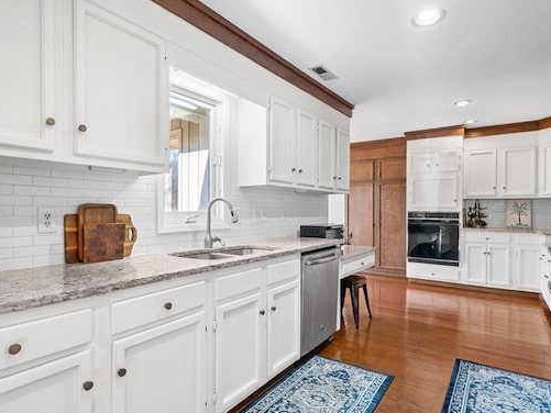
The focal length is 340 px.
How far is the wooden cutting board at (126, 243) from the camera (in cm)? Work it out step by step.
Endpoints: (63, 238), (137, 238)
Real size ~ 39.3 cm
Size in pixels = 137 - 63 = 74 px
Distance from the camera = focal length * real size / size in pixels = 340 * 39.3 / 74 = 180.6 cm
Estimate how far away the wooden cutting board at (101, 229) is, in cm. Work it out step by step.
Endpoints: (101, 203), (101, 262)
Real size ~ 32.8 cm
Size in pixels = 262 - 203 = 59 px
Distance from the camera = focal length * real size / size in pixels = 340 * 32.8 / 59 = 189.0 cm
